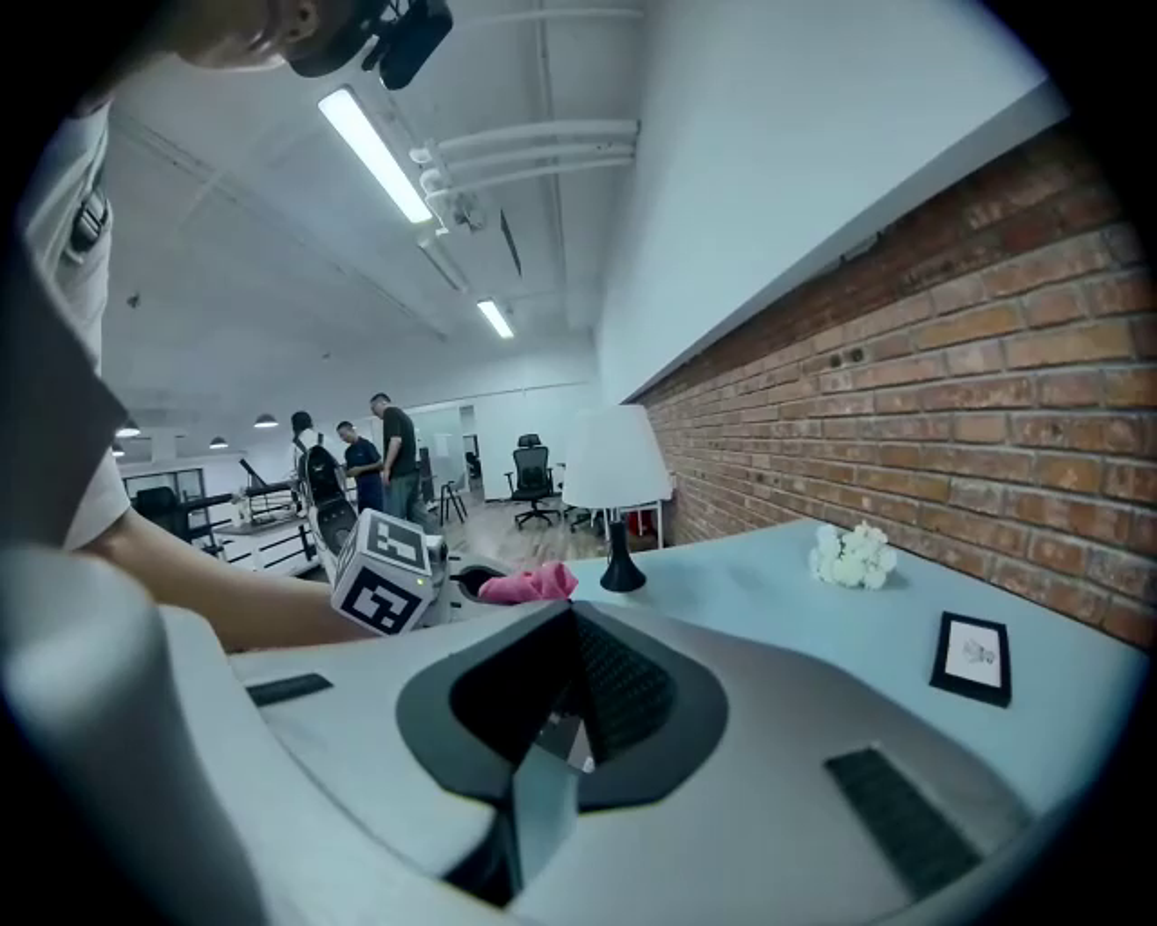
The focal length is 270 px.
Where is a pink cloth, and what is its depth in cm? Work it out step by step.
Pixel: (552, 579)
Endpoints: (482, 588), (576, 578)
Apparent size = √((576 - 482)² + (588 - 578)²) = 95 px
Real size ≈ 9.6 cm
Distance = focal length × real size / apparent size = 270 × 9.6 / 95 = 27.3 cm
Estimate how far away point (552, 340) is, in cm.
456.0
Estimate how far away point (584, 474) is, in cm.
46.5
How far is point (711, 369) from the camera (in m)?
1.18
